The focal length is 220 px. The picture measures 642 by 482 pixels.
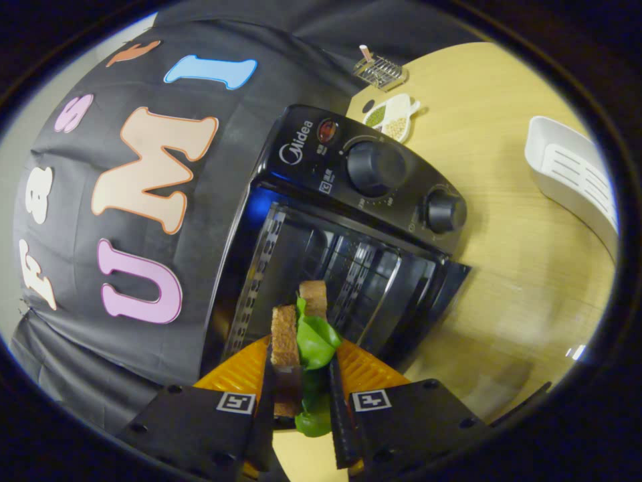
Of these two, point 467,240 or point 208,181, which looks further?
point 208,181

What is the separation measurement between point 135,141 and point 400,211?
26.53 inches

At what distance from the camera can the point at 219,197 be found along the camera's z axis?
51.0 cm

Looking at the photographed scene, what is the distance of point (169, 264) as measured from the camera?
0.487 meters

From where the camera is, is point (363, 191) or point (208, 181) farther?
point (208, 181)

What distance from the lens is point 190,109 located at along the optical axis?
419 mm

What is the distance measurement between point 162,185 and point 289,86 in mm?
502

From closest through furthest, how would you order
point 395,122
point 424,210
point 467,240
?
point 424,210
point 467,240
point 395,122

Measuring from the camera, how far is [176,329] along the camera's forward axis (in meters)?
0.520

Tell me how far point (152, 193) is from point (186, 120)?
25.1cm

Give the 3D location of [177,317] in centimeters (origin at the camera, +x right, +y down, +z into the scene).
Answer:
(-42.8, 26.3, 51.8)

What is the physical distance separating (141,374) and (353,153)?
40.07 inches

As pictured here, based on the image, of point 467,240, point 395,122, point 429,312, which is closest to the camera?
point 429,312

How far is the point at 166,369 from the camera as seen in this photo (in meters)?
0.507

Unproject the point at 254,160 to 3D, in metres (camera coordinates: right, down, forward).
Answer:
(-0.171, -0.246, 0.524)

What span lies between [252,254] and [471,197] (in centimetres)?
22.9

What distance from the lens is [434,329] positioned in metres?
0.183

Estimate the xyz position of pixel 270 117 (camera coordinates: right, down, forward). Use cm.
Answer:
(-13.2, -40.0, 51.1)

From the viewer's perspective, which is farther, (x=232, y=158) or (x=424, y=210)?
(x=232, y=158)

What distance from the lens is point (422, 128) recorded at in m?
0.289

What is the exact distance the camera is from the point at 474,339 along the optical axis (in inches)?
5.51

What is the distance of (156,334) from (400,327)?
2.371 feet

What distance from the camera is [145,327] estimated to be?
47.7 cm
